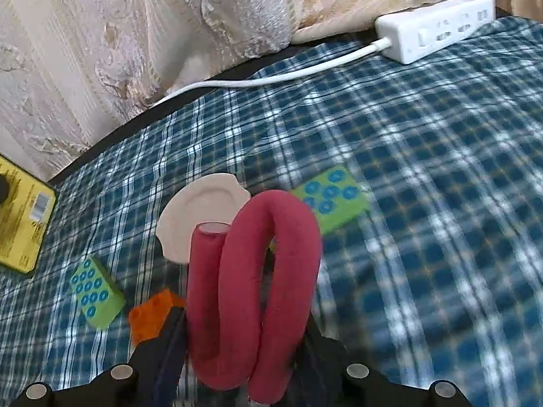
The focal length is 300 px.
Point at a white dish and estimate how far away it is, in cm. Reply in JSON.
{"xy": [214, 197], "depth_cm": 18.6}
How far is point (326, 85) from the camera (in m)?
0.239
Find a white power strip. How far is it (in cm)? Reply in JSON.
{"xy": [421, 32], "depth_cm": 19.1}
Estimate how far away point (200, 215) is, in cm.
18.5
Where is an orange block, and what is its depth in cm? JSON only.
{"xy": [146, 318], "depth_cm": 15.7}
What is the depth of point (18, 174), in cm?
15.0
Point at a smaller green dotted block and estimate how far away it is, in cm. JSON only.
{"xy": [100, 298], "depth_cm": 19.2}
